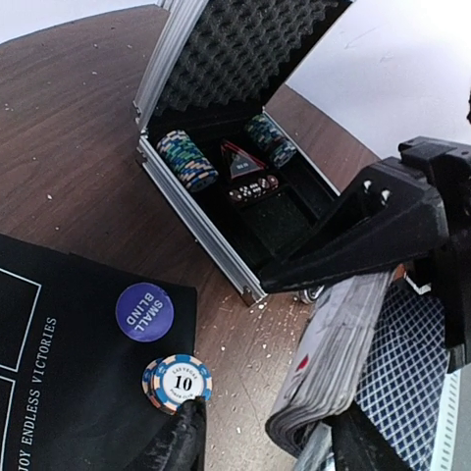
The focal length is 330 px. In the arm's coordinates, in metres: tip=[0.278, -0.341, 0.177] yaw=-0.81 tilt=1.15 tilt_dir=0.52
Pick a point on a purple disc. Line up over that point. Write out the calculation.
Purple disc: pixel (143, 306)
Going straight down, the gripper lands at: (268, 413)
Gap right in the picture ≈ -0.034 m
Gap up in the picture ≈ 0.093 m
Picture right, in the arm's axes = (cos(yaw), sin(yaw)) = (cos(-0.81), sin(-0.81)) = (0.689, -0.724)
Picture up, in the arm's axes = (-sin(yaw), cos(yaw)) = (0.724, 0.689)
Move = gap right × picture right + gap up × picture up = -0.034 × (0.689, -0.724) + 0.093 × (0.724, 0.689) = (0.044, 0.089) m
Goal = tip + move = (0.278, -0.341) + (0.044, 0.089) = (0.322, -0.252) m
Length of the move = √(0.044² + 0.089²) = 0.099 m
Lined up before moving (within 0.02 m)? 0.099 ≥ 0.02, so no
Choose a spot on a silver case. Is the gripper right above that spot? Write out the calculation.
Silver case: pixel (184, 12)
Going straight down, the gripper lands at: (268, 413)
Gap right in the picture ≈ -0.082 m
Gap up in the picture ≈ 0.260 m
Picture right, in the arm's axes = (cos(yaw), sin(yaw)) = (cos(-0.81), sin(-0.81)) = (0.689, -0.724)
Picture up, in the arm's axes = (-sin(yaw), cos(yaw)) = (0.724, 0.689)
Move = gap right × picture right + gap up × picture up = -0.082 × (0.689, -0.724) + 0.260 × (0.724, 0.689) = (0.132, 0.239) m
Goal = tip + move = (0.278, -0.341) + (0.132, 0.239) = (0.410, -0.102) m
Length of the move = √(0.132² + 0.239²) = 0.273 m
Lined up (within 0.02 m)? 0.273 ≥ 0.02, so no
